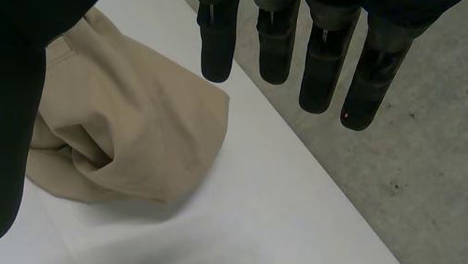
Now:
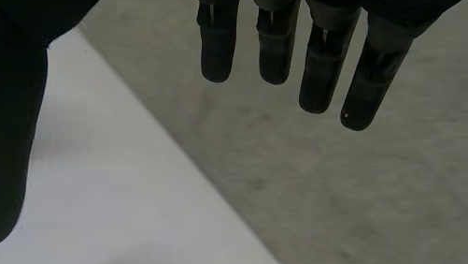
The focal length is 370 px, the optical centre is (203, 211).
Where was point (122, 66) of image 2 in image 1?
[252, 64]
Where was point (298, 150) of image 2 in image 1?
[449, 153]
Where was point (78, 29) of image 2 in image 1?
hidden
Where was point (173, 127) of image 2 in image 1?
[301, 126]
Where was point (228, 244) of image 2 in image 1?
[358, 252]
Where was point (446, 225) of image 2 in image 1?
out of view
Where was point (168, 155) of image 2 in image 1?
[295, 155]
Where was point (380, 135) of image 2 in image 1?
out of view
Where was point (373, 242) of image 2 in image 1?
out of view
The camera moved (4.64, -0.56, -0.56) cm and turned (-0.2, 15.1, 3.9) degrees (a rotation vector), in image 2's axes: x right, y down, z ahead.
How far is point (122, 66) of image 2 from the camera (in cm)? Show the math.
Same point in image 1: (252, 64)
Lens distortion: small
With the camera's turn undone = (252, 64) rotated by (0.2, -15.1, -3.9) degrees = (144, 62)
Shift in x = 144 − 122 = 22 px
Pixels from centre = 144 − 203 = -59 px
Depth = (focal length × move right − pixels from centre × move ahead) / shift = (370 × 4.64 − (-59) × (-0.56)) / 22 = (1716.8 − 33.04) / 22 = 1683.76 / 22 = 76.5 cm
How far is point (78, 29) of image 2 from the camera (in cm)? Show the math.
Same point in image 1: hidden, so can't triangulate
Depth ≈ 78.1 cm
